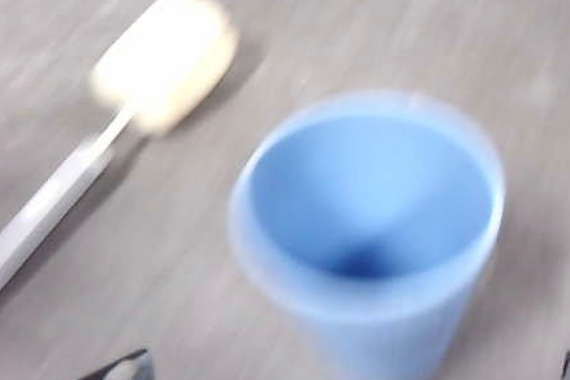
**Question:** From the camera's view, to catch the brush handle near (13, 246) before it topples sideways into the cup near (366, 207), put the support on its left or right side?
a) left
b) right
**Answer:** b

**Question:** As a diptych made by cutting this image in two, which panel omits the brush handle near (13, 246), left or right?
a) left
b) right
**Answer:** b

